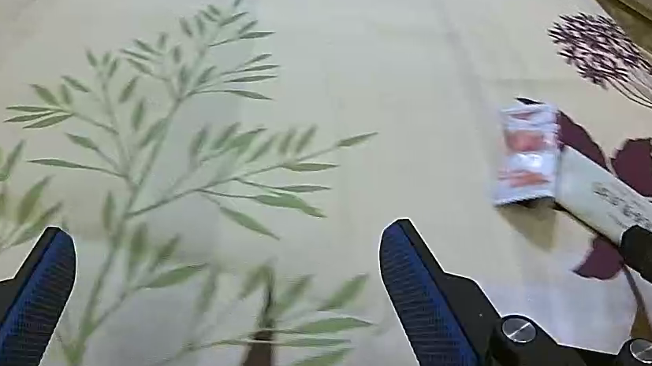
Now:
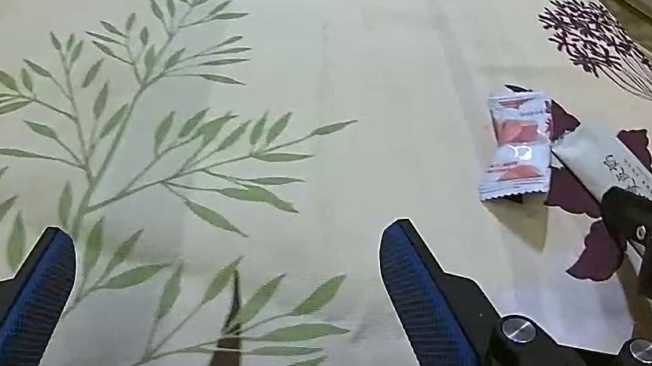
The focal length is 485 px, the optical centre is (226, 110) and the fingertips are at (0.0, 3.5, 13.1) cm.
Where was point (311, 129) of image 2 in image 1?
[336, 141]
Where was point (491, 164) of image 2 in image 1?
[502, 171]
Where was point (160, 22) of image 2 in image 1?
[191, 41]
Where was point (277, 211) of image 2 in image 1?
[307, 216]
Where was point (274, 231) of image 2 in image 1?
[304, 234]
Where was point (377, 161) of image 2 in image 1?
[396, 170]
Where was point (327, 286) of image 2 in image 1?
[352, 284]
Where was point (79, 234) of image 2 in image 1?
[122, 239]
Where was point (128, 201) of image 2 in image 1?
[168, 207]
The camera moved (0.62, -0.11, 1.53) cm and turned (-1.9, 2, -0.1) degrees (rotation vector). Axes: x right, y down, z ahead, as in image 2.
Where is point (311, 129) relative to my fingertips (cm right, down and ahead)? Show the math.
Match in image 1: (336, 141)
Lens distortion: small
Without the rotation = (336, 141) rotated by (1.9, -2, 0.1) degrees = (318, 125)
Disparity in x = 318 - 311 = 7 px, too small to triangulate
Depth: about 20.4 cm
Right of the camera = (x - centre x) * depth / focal length = (311 - 226) * 20.4 / 485 = 3.6 cm
Down from the camera = (y - centre y) * depth / focal length = (129 - 110) * 20.4 / 485 = 0.8 cm
Offset = (right, down, depth) - fingertips = (3.6, 0.8, 20.4) - (0.0, 3.5, 13.1) = (3.6, -2.7, 7.3) cm
If I closed now, would that point be between the fingertips? no
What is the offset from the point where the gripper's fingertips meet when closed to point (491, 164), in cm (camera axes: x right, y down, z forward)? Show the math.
Match in image 1: (502, 171)
Lens distortion: too large to triangulate
Depth: about 18.2 cm
Right of the camera: about 11.2 cm
Down from the camera: about 2.3 cm
Offset = (right, down, depth) - fingertips = (11.2, 2.3, 18.2) - (0.0, 3.5, 13.1) = (11.2, -1.2, 5.1) cm
If I closed now, would that point be between the fingertips? no
